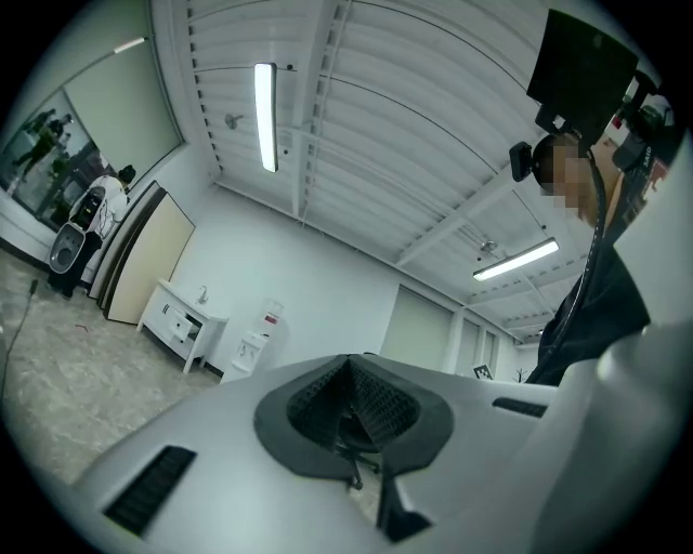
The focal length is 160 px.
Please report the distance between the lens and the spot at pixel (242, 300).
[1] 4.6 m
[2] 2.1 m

[2]

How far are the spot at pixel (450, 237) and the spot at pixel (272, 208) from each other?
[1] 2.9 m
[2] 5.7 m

[1]

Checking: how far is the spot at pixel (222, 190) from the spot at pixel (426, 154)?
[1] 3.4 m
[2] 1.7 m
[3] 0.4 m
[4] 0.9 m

[1]

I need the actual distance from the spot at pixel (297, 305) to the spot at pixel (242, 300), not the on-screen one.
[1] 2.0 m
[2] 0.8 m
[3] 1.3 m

[2]

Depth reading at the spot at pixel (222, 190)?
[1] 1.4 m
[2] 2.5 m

[2]

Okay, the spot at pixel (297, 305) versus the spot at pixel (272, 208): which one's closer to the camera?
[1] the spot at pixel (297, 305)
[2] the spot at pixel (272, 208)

[1]

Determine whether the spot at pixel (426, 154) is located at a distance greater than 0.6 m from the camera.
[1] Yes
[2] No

[1]

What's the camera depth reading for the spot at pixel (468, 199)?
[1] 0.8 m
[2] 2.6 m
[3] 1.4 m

[3]

